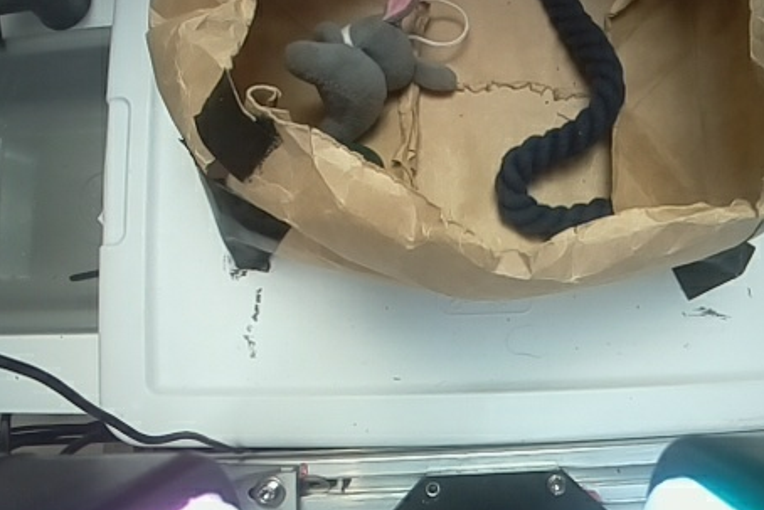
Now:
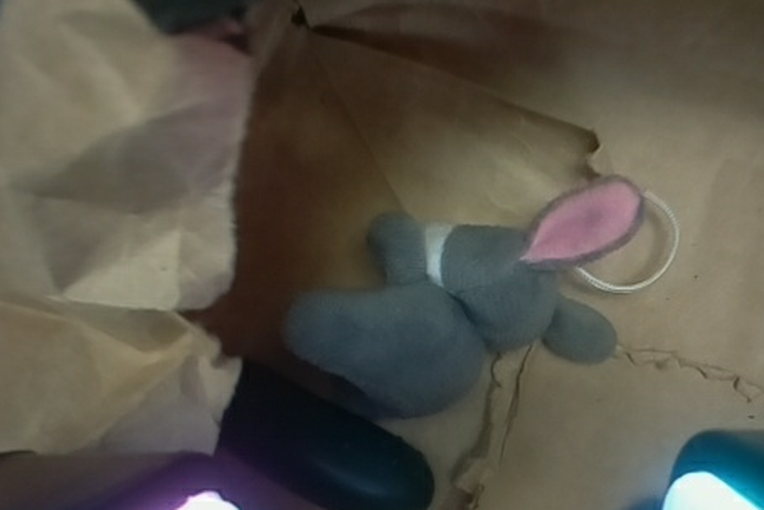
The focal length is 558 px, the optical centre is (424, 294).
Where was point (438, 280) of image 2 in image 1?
[350, 43]
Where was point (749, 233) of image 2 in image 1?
[507, 13]
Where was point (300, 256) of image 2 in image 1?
[283, 89]
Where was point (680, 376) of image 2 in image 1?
[499, 91]
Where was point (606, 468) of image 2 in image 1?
[479, 150]
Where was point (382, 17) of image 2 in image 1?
out of view
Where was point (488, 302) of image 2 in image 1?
[376, 43]
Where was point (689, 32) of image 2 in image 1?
out of view
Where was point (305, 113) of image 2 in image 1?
[269, 22]
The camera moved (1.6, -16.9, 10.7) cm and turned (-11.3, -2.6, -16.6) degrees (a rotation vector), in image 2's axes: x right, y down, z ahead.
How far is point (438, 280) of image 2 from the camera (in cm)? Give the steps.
In image 1: (350, 43)
Lens distortion: small
Without the rotation = (350, 43) rotated by (11.3, 2.6, 16.6) degrees = (469, -111)
Shift in y = -111 - 280 = -391 px
Pixels from centre = -111 - 294 = -405 px
Depth = (focal length * move down - pixels from centre * move ahead) / shift = (558 * (-16.9) - (-405) * 10.7) / (-391) = (-9430.2 - (-4333.5)) / (-391) = -5096.7 / (-391) = 13.0 cm
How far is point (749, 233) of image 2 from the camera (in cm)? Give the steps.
In image 1: (507, 13)
Lens distortion: too large to triangulate
Estimated depth: about 15.4 cm
